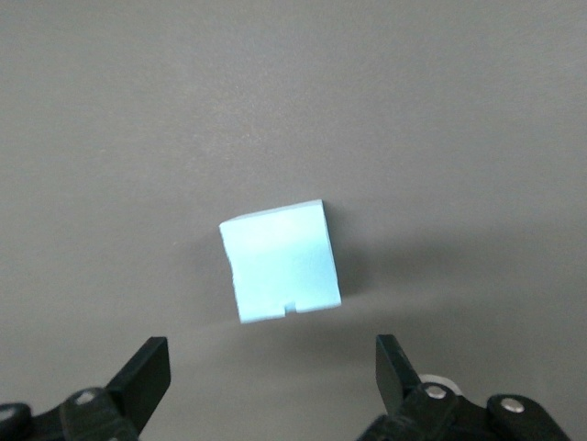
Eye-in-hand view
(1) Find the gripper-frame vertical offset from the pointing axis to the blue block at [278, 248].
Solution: Up 4.6 centimeters.
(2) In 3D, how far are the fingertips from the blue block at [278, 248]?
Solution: 5.9 centimeters.
